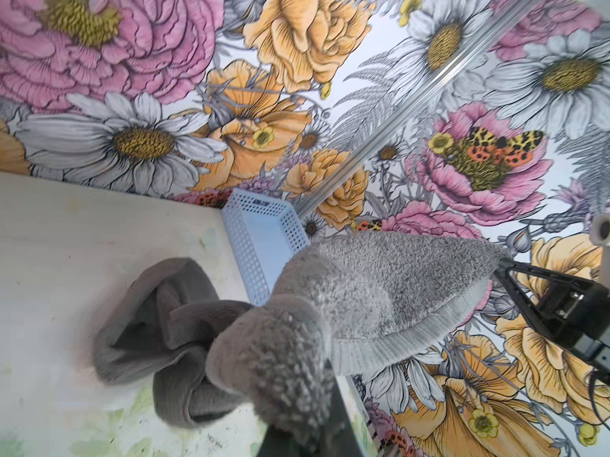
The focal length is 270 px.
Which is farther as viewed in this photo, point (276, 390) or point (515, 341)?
point (515, 341)

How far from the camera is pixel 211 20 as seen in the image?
430 millimetres

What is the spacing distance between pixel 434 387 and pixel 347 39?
0.82 m

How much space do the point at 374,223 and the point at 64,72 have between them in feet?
2.50

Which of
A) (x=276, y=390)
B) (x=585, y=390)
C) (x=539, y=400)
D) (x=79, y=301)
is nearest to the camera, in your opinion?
(x=276, y=390)

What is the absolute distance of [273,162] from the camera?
0.76 meters

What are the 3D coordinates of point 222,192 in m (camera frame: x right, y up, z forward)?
(-0.235, 0.096, 0.774)

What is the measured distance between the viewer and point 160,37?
16.50 inches

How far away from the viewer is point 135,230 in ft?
1.87

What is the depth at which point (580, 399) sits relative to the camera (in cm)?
55.7

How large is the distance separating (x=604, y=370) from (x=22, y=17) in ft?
2.37

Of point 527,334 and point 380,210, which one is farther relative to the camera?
point 380,210

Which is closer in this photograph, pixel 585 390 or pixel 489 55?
pixel 585 390

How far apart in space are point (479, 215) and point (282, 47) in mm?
600

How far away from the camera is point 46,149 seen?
18.77 inches

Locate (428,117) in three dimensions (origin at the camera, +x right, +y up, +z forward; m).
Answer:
(0.362, 0.305, 0.781)

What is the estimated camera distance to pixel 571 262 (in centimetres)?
58.0

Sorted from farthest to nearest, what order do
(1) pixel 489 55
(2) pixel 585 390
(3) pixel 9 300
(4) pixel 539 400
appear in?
1. (1) pixel 489 55
2. (4) pixel 539 400
3. (2) pixel 585 390
4. (3) pixel 9 300

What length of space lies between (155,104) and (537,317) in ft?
2.07

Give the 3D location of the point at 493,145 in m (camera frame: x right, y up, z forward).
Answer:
(0.483, 0.200, 0.681)

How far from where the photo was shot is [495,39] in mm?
689

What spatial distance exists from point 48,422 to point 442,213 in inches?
33.27

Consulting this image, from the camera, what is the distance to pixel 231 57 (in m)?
0.49
